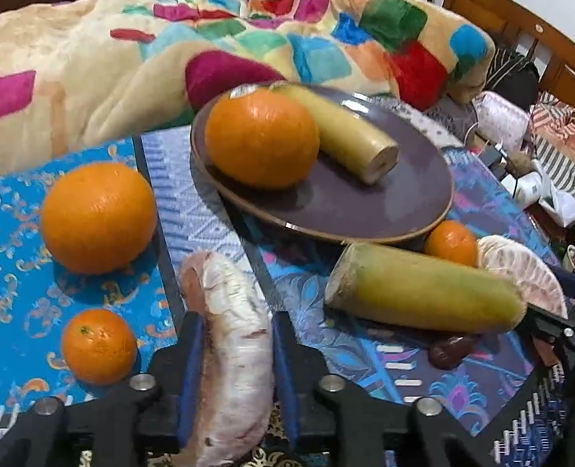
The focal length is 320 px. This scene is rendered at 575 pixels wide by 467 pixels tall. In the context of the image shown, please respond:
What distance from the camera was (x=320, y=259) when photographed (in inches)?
7.06

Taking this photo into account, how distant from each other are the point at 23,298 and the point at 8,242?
0.157 ft

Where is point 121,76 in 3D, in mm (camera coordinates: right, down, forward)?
(-218, -220, 359)

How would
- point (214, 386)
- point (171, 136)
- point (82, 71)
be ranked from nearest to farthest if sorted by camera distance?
1. point (214, 386)
2. point (171, 136)
3. point (82, 71)

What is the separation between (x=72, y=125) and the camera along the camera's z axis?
1.035 feet

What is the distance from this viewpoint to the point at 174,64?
0.347 meters

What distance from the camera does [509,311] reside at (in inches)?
5.44

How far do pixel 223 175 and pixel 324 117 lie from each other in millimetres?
92

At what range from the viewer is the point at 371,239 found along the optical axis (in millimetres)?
164

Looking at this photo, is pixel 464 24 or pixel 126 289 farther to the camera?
pixel 464 24

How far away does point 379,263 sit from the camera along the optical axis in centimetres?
14.0

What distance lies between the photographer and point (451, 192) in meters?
0.205

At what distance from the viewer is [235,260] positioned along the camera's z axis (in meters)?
0.169

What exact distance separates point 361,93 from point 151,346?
1.691ft

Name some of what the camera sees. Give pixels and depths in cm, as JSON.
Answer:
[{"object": "thin pomelo slice", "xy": [233, 364], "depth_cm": 10.0}]

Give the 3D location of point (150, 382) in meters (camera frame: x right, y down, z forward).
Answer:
(-0.034, 0.039, 0.071)

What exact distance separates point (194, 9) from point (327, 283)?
0.890m

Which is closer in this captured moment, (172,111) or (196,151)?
(196,151)
